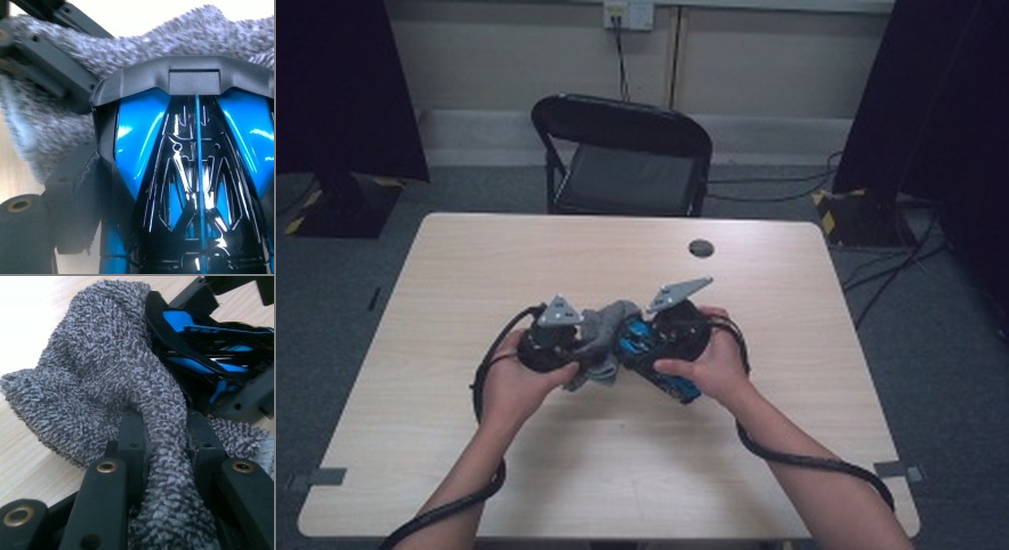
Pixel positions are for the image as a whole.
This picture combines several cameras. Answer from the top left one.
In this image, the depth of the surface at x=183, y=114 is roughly 3.0 inches.
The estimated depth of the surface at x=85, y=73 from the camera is 3.9 inches.
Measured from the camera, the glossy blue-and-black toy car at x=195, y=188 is 2.8 inches away.
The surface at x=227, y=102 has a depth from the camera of 2.9 inches.
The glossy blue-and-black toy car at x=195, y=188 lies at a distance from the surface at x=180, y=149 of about 0.5 inches.
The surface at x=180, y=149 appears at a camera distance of 3.0 inches.
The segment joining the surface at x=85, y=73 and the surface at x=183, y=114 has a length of 1.7 inches.
